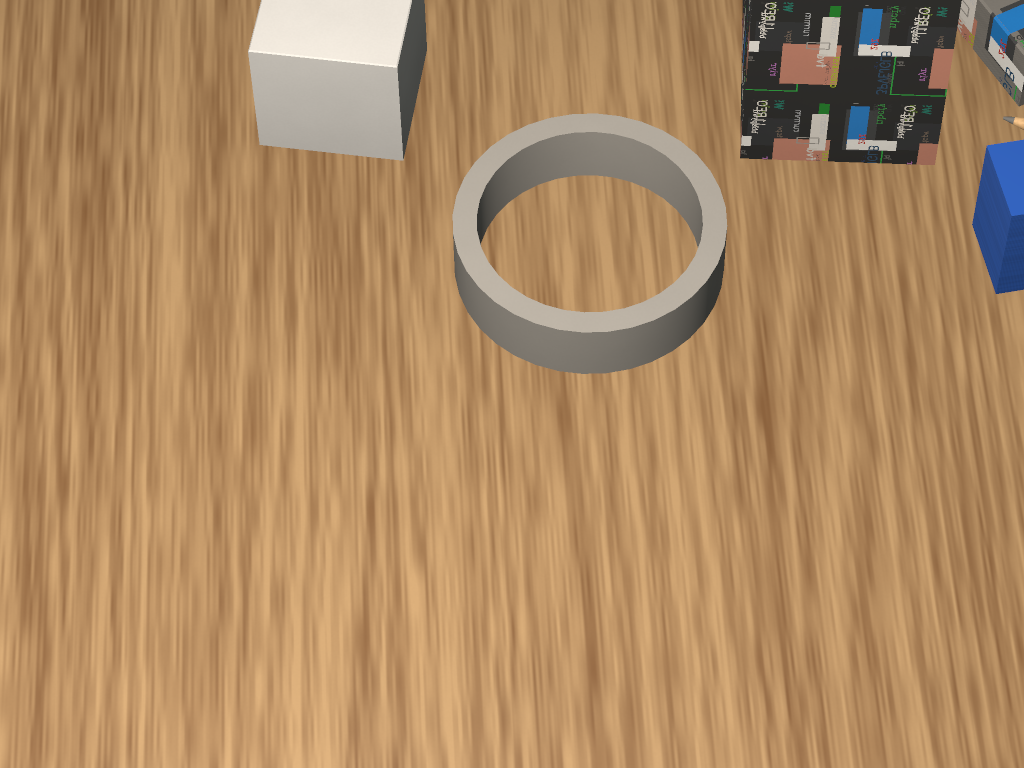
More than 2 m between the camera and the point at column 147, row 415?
no

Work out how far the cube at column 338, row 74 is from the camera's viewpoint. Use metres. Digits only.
1.052

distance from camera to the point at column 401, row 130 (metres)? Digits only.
1.072

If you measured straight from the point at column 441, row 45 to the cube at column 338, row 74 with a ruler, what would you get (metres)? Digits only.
0.074

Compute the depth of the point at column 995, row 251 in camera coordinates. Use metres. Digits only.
1.043

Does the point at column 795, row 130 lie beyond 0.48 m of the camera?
yes

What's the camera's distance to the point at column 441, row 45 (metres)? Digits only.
1.116

